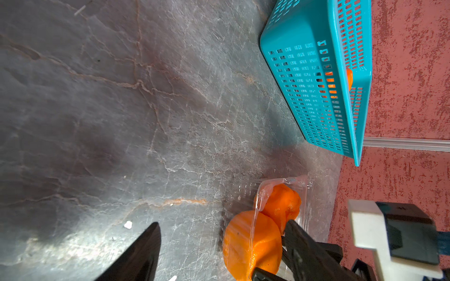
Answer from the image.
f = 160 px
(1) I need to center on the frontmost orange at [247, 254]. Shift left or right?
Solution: right
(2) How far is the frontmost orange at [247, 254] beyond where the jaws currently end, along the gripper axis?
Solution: 0.036 meters
